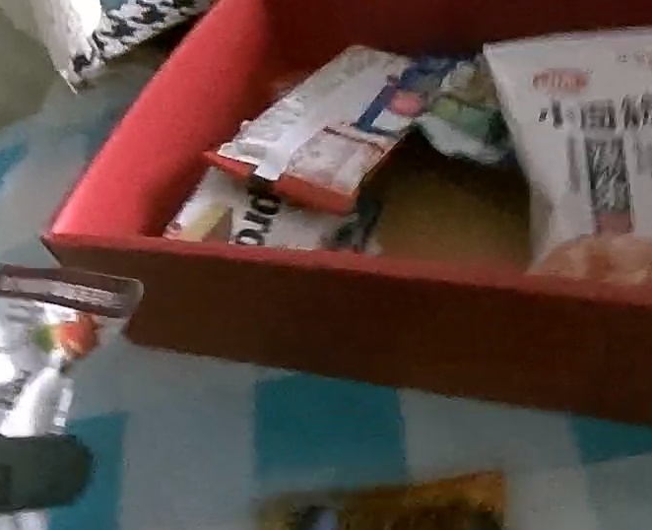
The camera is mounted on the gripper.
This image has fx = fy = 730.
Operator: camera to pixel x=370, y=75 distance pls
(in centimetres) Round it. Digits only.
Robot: 33
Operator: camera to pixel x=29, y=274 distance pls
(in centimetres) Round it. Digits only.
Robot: 23
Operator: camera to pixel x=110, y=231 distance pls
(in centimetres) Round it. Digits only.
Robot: 29
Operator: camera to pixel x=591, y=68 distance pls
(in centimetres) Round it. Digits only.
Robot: 26
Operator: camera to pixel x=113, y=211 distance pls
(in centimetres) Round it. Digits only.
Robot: 29
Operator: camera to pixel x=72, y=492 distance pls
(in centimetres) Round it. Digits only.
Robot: 17
